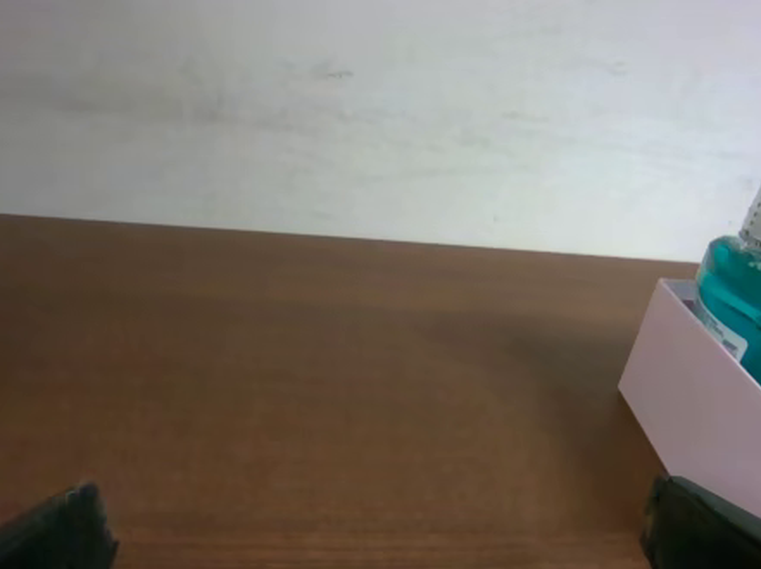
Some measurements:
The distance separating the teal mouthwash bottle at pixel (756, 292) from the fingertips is 29.2 cm.
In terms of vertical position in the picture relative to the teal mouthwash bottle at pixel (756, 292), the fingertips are further down.
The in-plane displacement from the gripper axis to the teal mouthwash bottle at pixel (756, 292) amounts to 20.1 cm right and 5.1 cm down.
